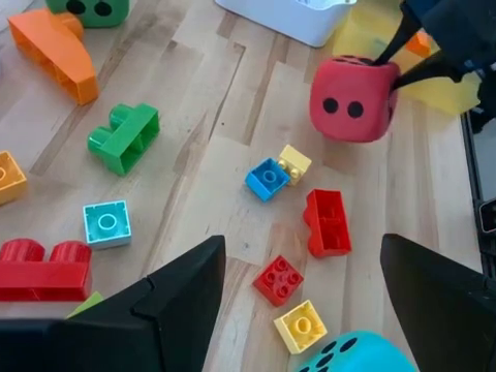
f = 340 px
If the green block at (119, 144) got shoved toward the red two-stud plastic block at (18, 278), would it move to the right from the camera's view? no
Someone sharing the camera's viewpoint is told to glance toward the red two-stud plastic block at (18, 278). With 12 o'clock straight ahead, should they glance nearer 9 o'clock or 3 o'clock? 9 o'clock
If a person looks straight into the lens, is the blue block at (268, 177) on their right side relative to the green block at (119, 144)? no
